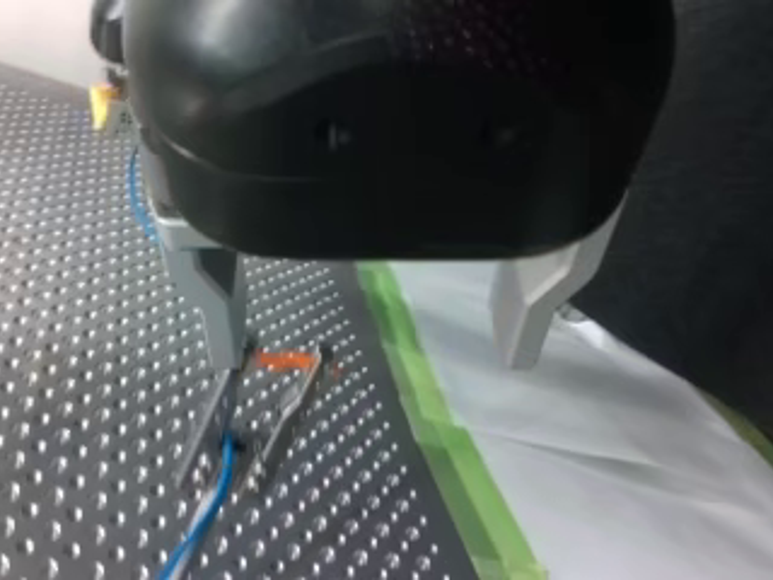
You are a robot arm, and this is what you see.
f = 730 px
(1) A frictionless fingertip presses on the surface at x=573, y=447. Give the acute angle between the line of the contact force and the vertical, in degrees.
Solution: roughly 1°
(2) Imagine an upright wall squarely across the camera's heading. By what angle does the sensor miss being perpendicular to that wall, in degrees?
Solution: roughly 65°
